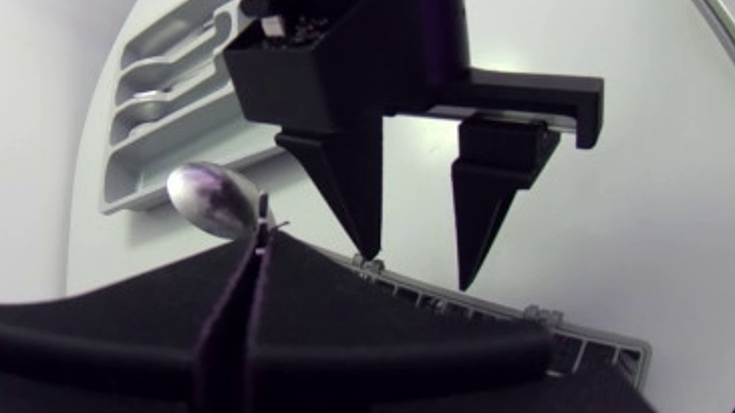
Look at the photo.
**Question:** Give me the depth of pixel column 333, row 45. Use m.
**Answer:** In camera coordinates, pixel column 333, row 45 has a depth of 0.117 meters.

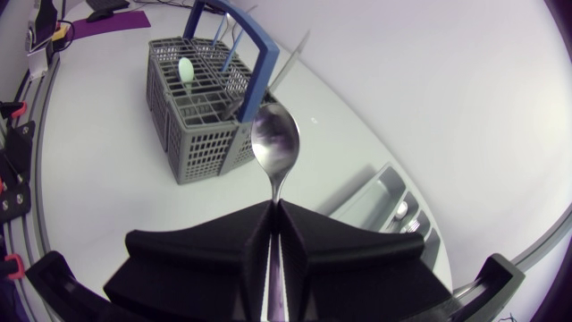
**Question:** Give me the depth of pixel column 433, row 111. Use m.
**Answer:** In camera coordinates, pixel column 433, row 111 has a depth of 0.519 meters.

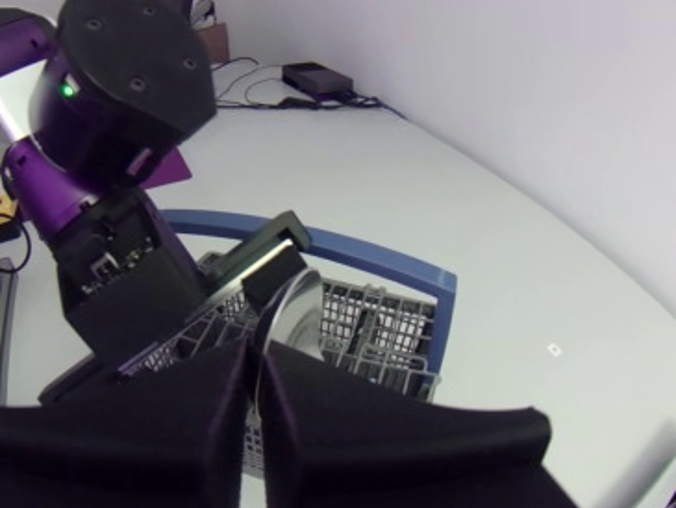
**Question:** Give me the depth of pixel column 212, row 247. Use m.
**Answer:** In camera coordinates, pixel column 212, row 247 has a depth of 0.580 meters.

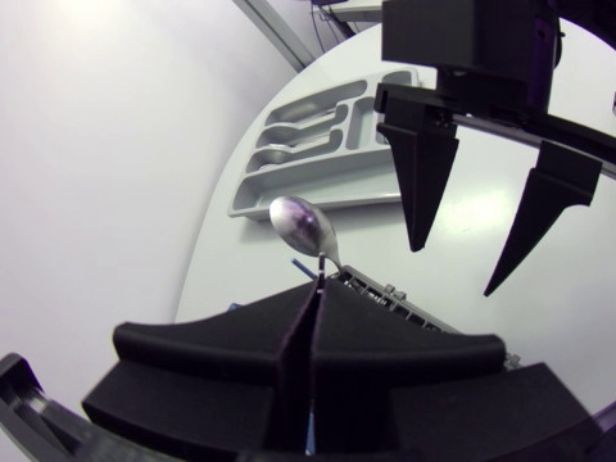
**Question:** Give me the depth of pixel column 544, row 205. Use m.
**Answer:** In camera coordinates, pixel column 544, row 205 has a depth of 0.091 meters.

